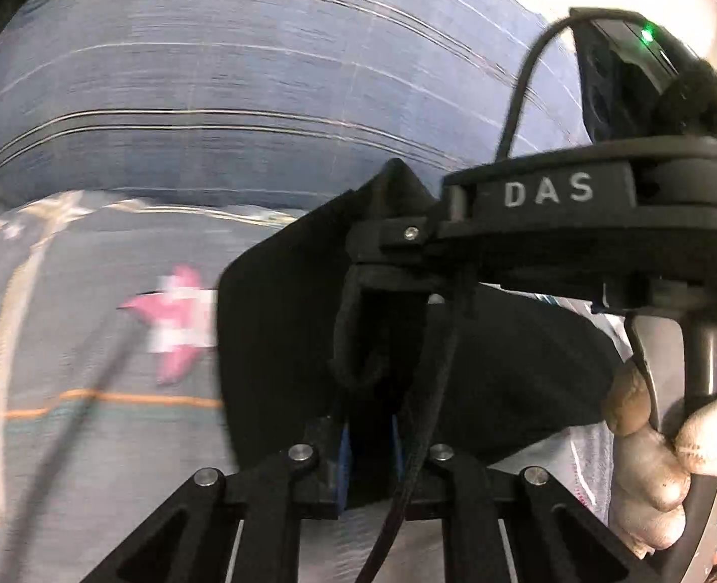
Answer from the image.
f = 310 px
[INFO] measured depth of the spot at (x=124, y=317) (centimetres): 14.8
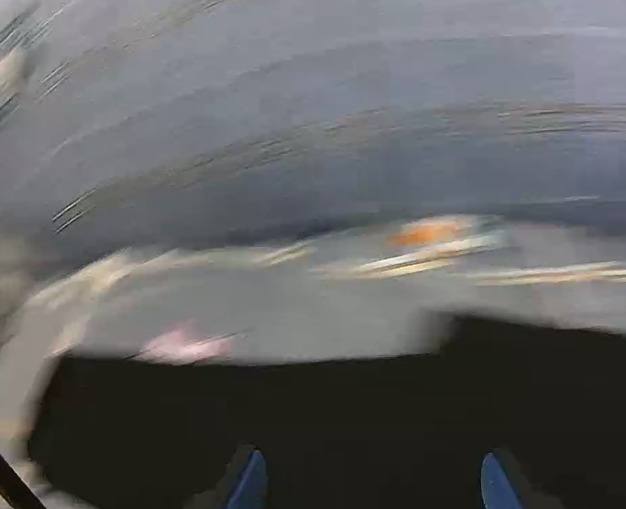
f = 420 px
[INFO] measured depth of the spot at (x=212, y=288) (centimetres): 34.0
